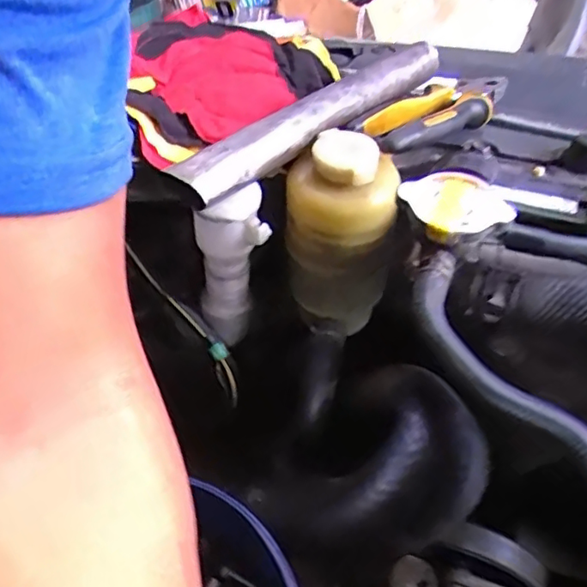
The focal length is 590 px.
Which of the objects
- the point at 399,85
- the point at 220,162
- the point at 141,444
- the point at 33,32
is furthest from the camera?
the point at 399,85

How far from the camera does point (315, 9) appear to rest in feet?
5.561

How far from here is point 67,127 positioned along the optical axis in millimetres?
194

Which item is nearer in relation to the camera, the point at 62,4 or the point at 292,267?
the point at 62,4

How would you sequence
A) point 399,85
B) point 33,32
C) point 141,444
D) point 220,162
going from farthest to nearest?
point 399,85 > point 220,162 > point 141,444 > point 33,32

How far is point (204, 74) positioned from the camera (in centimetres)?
43.1

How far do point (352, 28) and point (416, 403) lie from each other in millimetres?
1509

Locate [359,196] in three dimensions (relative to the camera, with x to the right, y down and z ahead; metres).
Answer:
(0.039, -0.057, 0.351)

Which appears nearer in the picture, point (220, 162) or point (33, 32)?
point (33, 32)

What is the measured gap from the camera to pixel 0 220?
0.581 ft

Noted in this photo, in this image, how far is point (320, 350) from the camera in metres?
0.414

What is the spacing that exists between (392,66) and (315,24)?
1410mm

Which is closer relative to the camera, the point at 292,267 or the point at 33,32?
the point at 33,32

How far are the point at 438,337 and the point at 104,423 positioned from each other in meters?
0.154

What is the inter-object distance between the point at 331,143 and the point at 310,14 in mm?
1518

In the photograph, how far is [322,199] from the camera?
0.364m

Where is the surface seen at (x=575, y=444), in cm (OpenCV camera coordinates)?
(12.0, 6.4, 25.1)

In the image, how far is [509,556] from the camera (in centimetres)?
40.2

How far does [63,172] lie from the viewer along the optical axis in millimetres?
191

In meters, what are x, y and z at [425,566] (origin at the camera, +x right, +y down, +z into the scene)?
(0.085, 0.176, 0.380)

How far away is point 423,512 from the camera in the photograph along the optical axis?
14.44 inches

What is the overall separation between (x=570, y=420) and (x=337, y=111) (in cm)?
23.5

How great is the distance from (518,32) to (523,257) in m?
1.467
